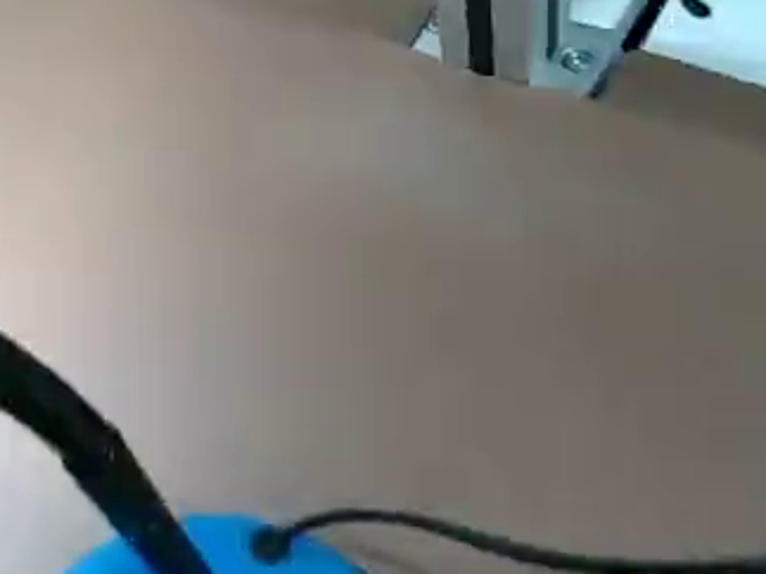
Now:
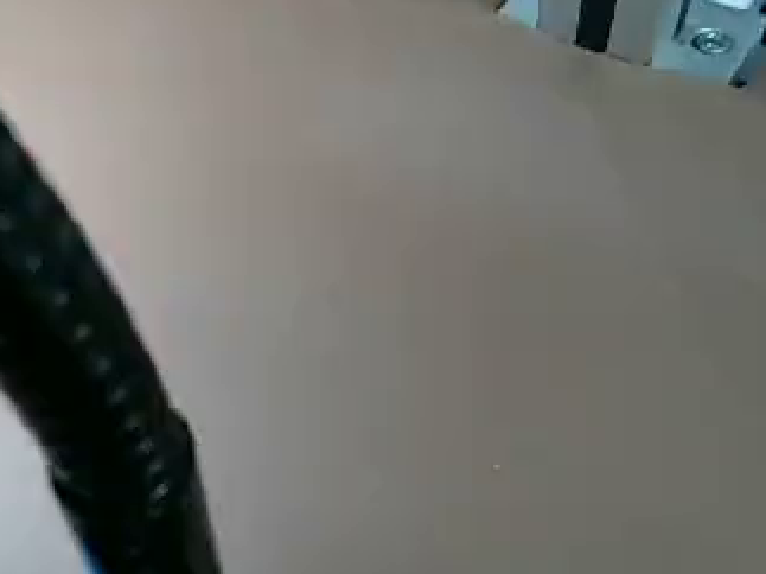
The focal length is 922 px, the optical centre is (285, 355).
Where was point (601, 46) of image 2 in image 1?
[488, 71]
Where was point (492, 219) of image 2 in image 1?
[402, 220]
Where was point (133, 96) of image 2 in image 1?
[131, 138]
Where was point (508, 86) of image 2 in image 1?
[418, 109]
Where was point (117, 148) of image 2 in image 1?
[121, 183]
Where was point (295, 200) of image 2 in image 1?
[256, 216]
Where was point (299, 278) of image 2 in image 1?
[261, 278]
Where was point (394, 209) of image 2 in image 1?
[330, 218]
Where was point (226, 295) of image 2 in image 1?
[207, 294]
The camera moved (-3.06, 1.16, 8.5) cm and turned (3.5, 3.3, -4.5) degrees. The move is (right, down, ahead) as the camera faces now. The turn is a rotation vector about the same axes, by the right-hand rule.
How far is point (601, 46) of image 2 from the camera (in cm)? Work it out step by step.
Same point in image 1: (488, 71)
Lens distortion: small
Without the rotation = (488, 71) rotated by (-3.5, -3.3, 4.5) degrees = (449, 149)
Shift in x = 449 − 601 = -152 px
Pixels from centre = 449 − 285 = 164 px
Depth = (focal length × move right − pixels from centre × move ahead) ÷ shift = (922 × (-3.06) − 164 × 8.5) ÷ (-152) = (-2821.32 − 1394) ÷ (-152) = -4215.32 ÷ (-152) = 27.7 cm
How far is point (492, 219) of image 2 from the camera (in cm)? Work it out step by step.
Same point in image 1: (402, 220)
Lens distortion: small
Without the rotation = (402, 220) rotated by (-3.5, -3.3, 4.5) degrees = (356, 285)
Shift in x = 356 − 492 = -136 px
Pixels from centre = 356 − 285 = 71 px
Depth = (focal length × move right − pixels from centre × move ahead) ÷ shift = (922 × (-3.06) − 71 × 8.5) ÷ (-136) = (-2821.32 − 603.5) ÷ (-136) = -3424.82 ÷ (-136) = 25.2 cm
